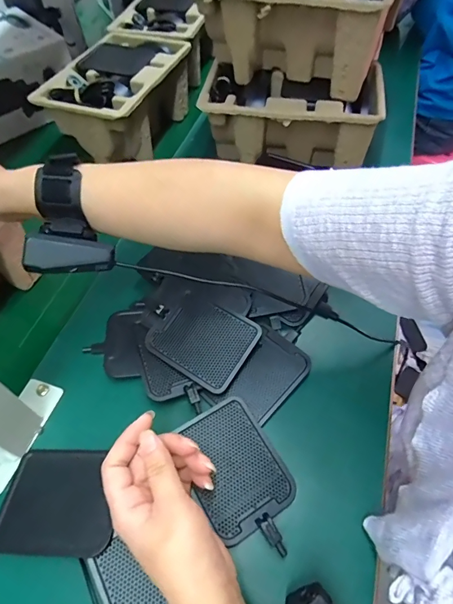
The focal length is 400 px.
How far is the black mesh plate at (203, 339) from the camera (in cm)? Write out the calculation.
Edge pixels: (155, 321), (235, 375)
True size ~ 9.7 cm
Apparent size = sqrt((235 - 155)**2 + (375 - 321)**2) = 97 px
Depth = focal length * true size / apparent size = 400 * 9.7 / 97 = 40.0 cm
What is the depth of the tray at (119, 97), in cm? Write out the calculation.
Edge pixels: (27, 97), (188, 97)
True size ~ 24.7 cm
Apparent size = 188 - 27 = 161 px
Depth = focal length * true size / apparent size = 400 * 24.7 / 161 = 61.4 cm
